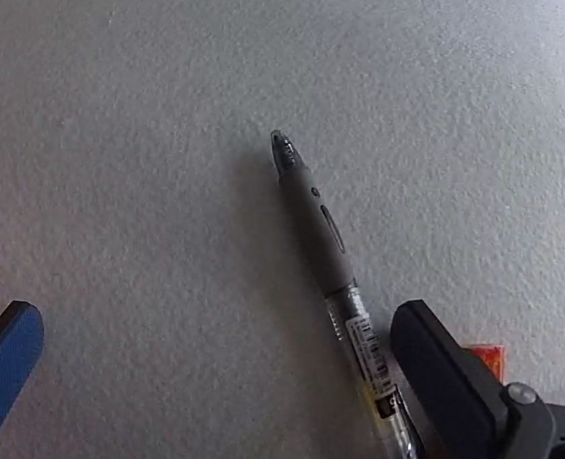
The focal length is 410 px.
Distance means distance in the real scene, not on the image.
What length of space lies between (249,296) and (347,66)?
92 millimetres

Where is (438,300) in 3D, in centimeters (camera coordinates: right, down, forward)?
(4.8, 2.2, 11.9)

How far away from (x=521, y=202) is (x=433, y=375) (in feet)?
0.276

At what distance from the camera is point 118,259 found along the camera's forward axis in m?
0.108

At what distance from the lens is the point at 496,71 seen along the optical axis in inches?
6.33

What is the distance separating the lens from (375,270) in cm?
11.9

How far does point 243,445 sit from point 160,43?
13.7 centimetres

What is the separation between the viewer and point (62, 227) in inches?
4.27

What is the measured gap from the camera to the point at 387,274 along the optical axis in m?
0.119

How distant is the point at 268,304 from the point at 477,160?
0.093 metres

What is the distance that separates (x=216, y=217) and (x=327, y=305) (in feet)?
0.132

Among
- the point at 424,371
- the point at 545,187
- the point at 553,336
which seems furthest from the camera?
the point at 545,187

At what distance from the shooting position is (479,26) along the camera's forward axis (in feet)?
0.563

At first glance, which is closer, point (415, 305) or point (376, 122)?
point (415, 305)

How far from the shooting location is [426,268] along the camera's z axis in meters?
0.122

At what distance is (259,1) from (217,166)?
8.1 centimetres

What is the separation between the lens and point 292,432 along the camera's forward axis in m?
0.100

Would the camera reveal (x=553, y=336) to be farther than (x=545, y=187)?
No

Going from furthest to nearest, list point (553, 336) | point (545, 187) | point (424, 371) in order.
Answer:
point (545, 187), point (553, 336), point (424, 371)

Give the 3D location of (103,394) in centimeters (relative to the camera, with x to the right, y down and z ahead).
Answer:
(-4.5, 4.5, 9.5)

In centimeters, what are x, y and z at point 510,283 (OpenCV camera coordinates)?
(7.8, 2.0, 12.5)

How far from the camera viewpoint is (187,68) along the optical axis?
5.30 inches

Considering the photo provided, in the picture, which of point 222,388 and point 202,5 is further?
point 202,5
